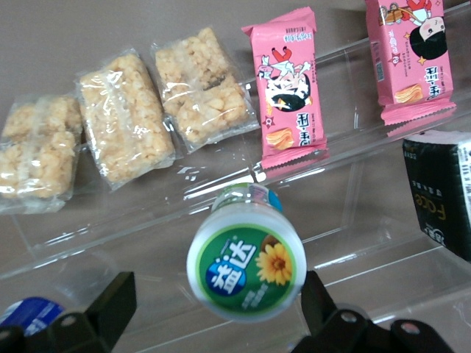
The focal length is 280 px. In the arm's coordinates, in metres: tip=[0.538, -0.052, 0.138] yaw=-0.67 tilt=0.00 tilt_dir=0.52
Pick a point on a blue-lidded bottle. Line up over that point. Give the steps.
Blue-lidded bottle: pixel (30, 312)
Going straight down, the gripper lands at: (220, 274)
Offset right in the picture ≈ -0.138 m
Offset up in the picture ≈ -0.045 m
Picture right, in the arm's axes = (cos(yaw), sin(yaw)) = (cos(-0.67), sin(-0.67)) = (0.784, -0.621)
Picture up, in the arm's axes = (-sin(yaw), cos(yaw)) = (0.621, 0.784)
Move = offset right * picture right + offset up * picture up = -0.138 * (0.784, -0.621) + (-0.045) * (0.621, 0.784) = (-0.136, 0.050) m
Target = tip + move = (0.538, -0.052) + (-0.136, 0.050) = (0.402, -0.002) m
Distance to move = sqrt((-0.136)^2 + 0.050^2) = 0.145 m
Lined up to begin with (within 0.02 m)? 0.145 >= 0.02, so no
